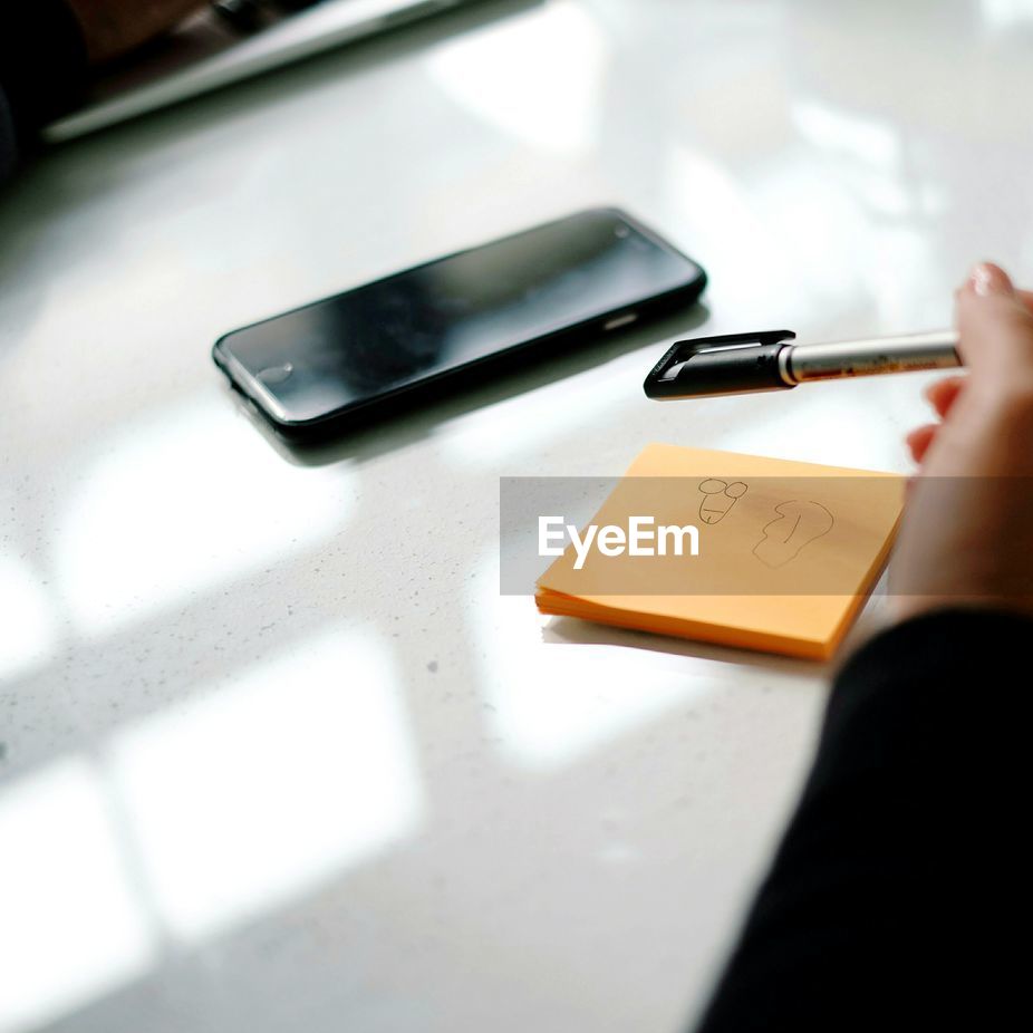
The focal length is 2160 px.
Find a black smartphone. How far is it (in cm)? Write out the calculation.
Pixel: (457, 320)
Opposite edges: (234, 384), (684, 256)
Size in the image = √((684 - 234)² + (384 - 256)²) = 468 px
True size ≈ 13.6 cm
Distance = focal length × true size / size in the image = 2160 × 13.6 / 468 = 62.8 cm
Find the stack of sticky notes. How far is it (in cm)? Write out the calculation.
Pixel: (730, 550)
Opposite edges: (541, 576), (892, 536)
Size in the image = √((892 - 541)² + (576 - 536)²) = 353 px
True size ≈ 8.7 cm
Distance = focal length × true size / size in the image = 2160 × 8.7 / 353 = 53.2 cm
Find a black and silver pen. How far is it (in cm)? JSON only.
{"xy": [850, 356], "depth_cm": 53.1}
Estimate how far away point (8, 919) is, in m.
0.472
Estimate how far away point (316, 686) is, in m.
0.518
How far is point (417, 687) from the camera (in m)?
0.514
